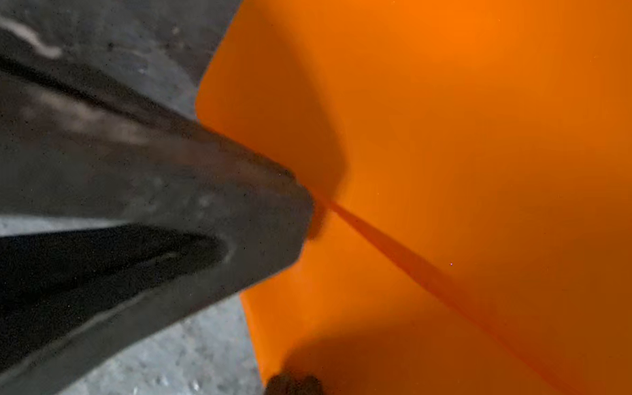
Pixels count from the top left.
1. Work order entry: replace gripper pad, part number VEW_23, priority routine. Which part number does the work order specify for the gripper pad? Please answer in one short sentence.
The part number specified for the gripper pad is VEW_23.
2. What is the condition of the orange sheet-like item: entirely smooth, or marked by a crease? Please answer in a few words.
Marked by a diagonal crease
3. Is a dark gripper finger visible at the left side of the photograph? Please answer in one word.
Yes
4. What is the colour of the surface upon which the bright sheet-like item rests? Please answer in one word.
Grey
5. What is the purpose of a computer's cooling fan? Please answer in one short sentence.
A cooling fan moves air through the computer to carry heat away from its components.
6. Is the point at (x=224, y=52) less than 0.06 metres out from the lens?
No.
